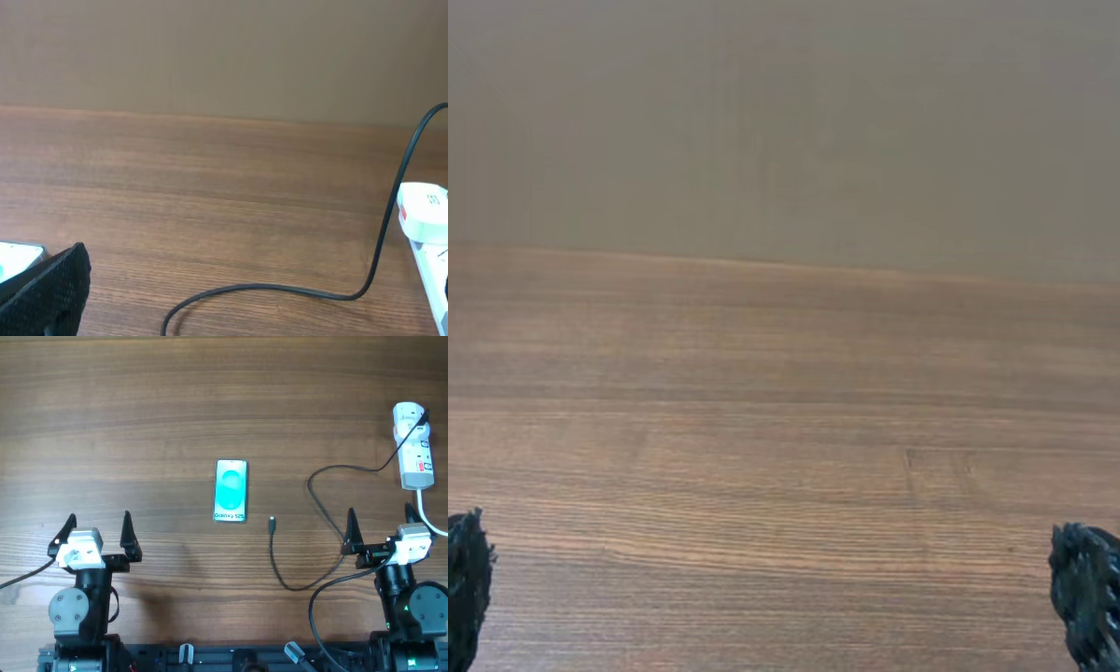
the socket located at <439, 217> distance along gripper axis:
20 cm
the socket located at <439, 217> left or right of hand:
right
